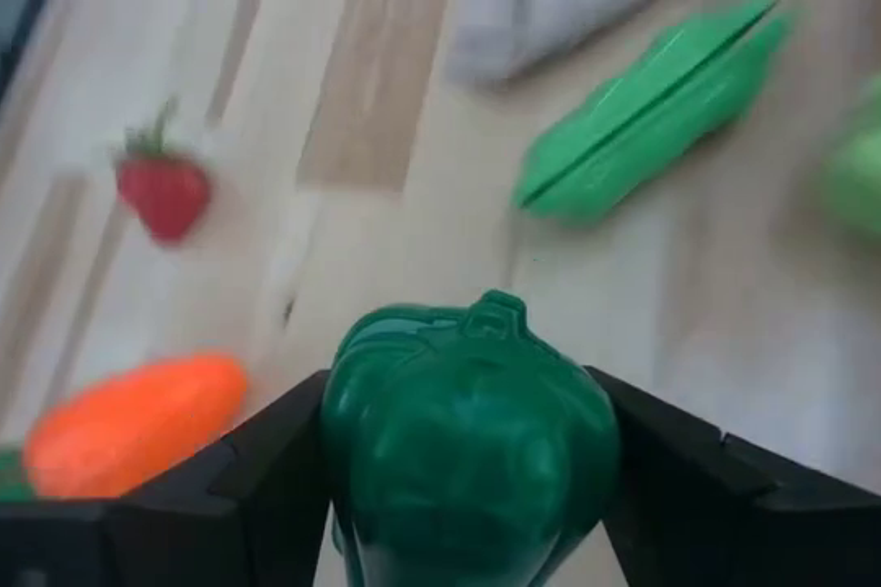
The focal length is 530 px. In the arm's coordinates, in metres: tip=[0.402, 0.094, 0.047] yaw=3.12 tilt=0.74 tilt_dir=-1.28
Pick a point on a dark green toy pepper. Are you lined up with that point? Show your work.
Dark green toy pepper: at (470, 441)
Going straight down, the gripper lands at: (455, 386)
Gap right in the picture ≈ 0.008 m
Gap up in the picture ≈ -0.014 m
Picture right, in the arm's axes = (cos(yaw), sin(yaw)) = (cos(3.12), sin(3.12)) = (-1.000, 0.022)
Picture up, in the arm's axes = (-sin(yaw), cos(yaw)) = (-0.022, -1.000)
Move = gap right × picture right + gap up × picture up = 0.008 × (-1.000, 0.022) + (-0.014) × (-0.022, -1.000) = (-0.008, 0.014) m
New position = tip + move = (0.402, 0.094) + (-0.008, 0.014) = (0.394, 0.108) m
Distance to move = √((-0.008)² + 0.014²) = 0.016 m
Lined up (within 0.02 m)? 0.016 < 0.02, so yes
